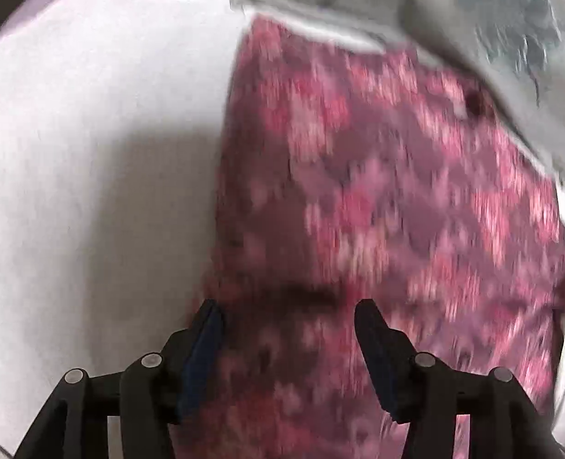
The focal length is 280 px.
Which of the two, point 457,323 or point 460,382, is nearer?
point 460,382

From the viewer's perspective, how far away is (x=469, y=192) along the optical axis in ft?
0.65

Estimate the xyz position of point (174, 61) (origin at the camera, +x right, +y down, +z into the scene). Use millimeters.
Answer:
(-85, -132, 182)

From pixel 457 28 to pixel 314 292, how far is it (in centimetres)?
29.4

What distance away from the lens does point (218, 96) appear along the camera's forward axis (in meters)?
0.18

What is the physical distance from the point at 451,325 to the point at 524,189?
0.21m

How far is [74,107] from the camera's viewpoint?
0.15 metres

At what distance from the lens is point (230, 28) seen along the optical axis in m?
0.21

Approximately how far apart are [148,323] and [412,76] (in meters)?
0.28

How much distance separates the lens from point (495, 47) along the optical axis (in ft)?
0.64

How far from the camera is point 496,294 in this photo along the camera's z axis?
0.575ft

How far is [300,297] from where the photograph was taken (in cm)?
14.8

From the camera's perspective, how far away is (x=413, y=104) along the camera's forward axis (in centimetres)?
20.3

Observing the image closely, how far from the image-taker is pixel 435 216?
17.8cm

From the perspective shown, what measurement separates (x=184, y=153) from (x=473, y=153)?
0.798 feet

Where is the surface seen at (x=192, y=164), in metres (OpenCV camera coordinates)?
(-0.054, -0.039, 0.160)

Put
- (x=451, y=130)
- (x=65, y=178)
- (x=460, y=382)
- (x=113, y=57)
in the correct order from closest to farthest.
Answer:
(x=460, y=382)
(x=65, y=178)
(x=113, y=57)
(x=451, y=130)

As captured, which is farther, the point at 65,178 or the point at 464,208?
the point at 464,208

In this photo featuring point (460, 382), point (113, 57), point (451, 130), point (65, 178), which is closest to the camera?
point (460, 382)

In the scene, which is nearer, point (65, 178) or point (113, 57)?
point (65, 178)

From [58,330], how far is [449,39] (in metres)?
0.40

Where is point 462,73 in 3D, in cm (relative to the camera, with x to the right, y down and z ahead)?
(20.2, -17.7, 23.4)

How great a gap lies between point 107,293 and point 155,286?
1.09 inches
